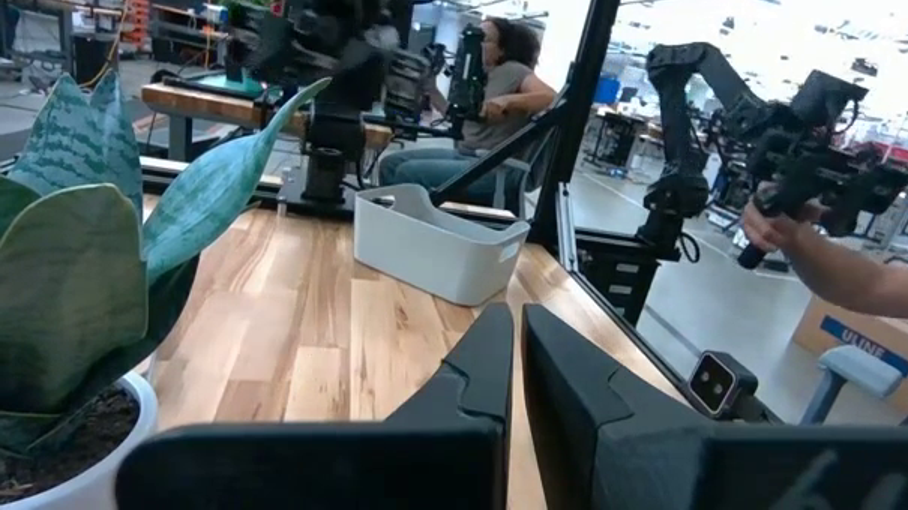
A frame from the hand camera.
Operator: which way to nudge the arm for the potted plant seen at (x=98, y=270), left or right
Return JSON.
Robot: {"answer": "left"}
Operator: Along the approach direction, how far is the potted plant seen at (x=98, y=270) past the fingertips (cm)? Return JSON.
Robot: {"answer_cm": 7.4}
